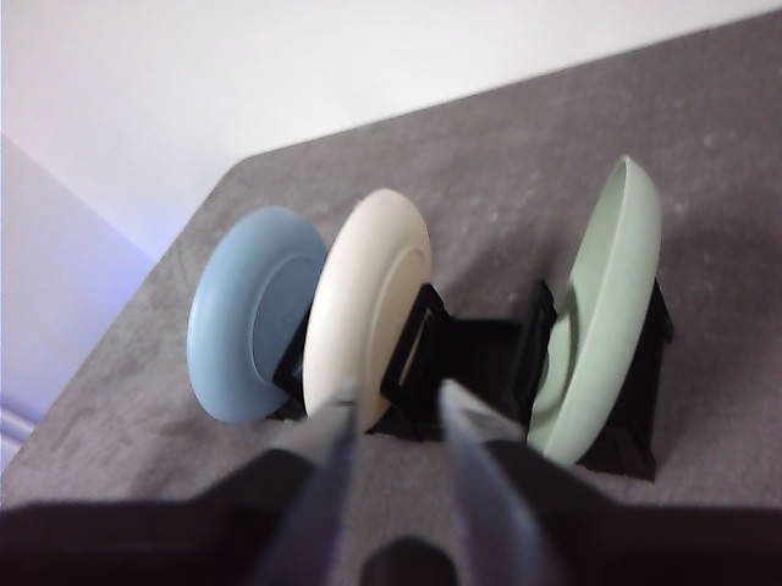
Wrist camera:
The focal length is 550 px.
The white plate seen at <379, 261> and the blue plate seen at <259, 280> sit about one hundred fifty-three millimetres from each other.
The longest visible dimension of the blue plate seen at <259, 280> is one hundred ninety-six millimetres.
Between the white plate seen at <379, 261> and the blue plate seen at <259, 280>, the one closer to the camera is the white plate.
